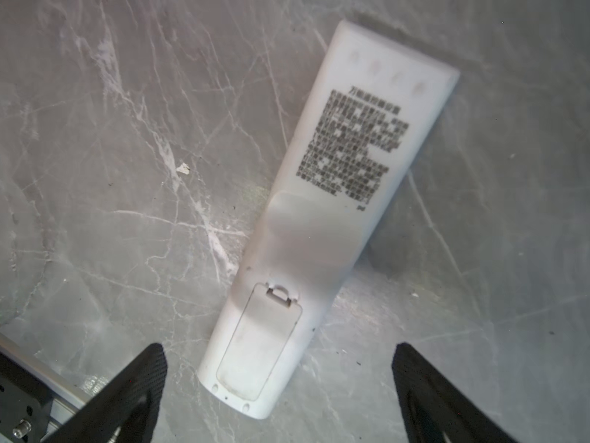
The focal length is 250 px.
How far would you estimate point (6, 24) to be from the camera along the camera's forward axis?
133 millimetres

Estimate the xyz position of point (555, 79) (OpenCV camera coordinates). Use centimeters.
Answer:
(10.0, -5.1, 9.9)

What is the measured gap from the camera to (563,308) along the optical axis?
4.64 inches

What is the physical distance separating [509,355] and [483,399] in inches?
1.06

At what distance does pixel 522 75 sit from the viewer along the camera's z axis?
0.100m

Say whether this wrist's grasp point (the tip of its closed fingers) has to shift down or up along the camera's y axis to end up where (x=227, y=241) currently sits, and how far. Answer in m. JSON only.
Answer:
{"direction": "up", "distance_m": 0.038}

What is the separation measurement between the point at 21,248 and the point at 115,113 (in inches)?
5.08

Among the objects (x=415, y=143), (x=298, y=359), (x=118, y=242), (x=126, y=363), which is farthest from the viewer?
(x=126, y=363)

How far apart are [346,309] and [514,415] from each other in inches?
3.75

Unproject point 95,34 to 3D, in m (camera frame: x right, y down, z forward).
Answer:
(-0.107, -0.094, 0.125)

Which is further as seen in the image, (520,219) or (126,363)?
(126,363)

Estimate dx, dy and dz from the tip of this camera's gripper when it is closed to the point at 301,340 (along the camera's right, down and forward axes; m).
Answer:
(0.009, 0.007, 0.030)

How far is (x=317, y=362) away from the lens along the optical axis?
0.487ft

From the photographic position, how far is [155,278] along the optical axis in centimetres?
15.5

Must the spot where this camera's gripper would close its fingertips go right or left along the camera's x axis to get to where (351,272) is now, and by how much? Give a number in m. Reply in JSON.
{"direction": "right", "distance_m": 0.035}

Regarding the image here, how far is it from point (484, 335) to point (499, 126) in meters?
0.091

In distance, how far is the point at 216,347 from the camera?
13.5 centimetres

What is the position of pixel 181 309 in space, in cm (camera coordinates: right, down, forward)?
(-7.4, 5.2, 15.7)

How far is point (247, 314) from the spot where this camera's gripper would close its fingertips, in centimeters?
3.6

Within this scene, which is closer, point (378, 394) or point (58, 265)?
point (378, 394)

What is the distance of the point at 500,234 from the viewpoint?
115mm

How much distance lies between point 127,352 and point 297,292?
0.145m

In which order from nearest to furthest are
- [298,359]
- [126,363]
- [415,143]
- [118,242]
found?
[415,143], [298,359], [118,242], [126,363]

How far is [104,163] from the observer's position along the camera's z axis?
142 mm

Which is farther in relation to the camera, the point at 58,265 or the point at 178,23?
the point at 58,265

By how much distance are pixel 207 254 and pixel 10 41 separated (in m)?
0.165

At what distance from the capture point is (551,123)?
103mm
